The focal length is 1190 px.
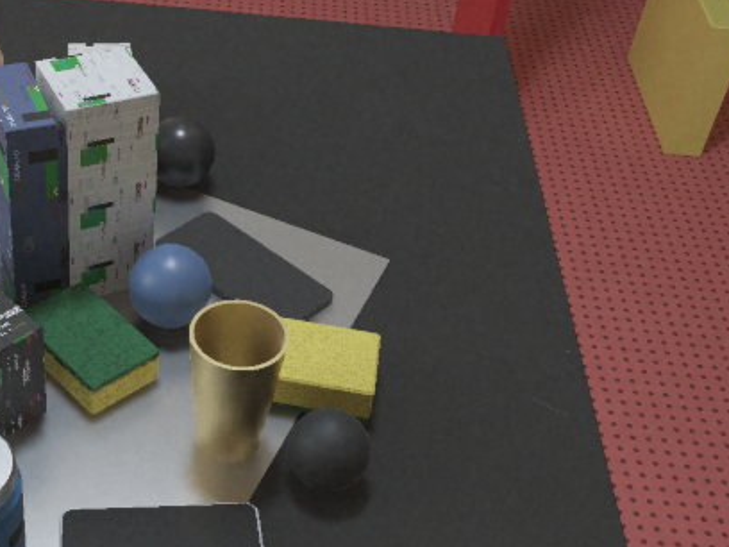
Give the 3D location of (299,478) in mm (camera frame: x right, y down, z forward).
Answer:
(-48, 149, 871)

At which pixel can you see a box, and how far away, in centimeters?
[22, 183], 88.5 centimeters

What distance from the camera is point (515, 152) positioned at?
1265 millimetres

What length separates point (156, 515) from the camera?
0.838m

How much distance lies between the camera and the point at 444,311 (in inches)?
41.78

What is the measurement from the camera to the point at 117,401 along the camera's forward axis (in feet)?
3.018

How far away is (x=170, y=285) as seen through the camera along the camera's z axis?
3.104 feet

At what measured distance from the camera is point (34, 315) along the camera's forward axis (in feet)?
3.065

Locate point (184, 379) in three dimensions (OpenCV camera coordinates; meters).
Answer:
(-0.144, 0.086, 0.951)

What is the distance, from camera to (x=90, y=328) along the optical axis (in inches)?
36.75

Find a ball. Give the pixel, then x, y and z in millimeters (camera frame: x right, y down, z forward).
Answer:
[170, 285], at (-155, 9, 946)

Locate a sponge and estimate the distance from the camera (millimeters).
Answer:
(327, 369), 935 millimeters

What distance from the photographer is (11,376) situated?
84.4 cm
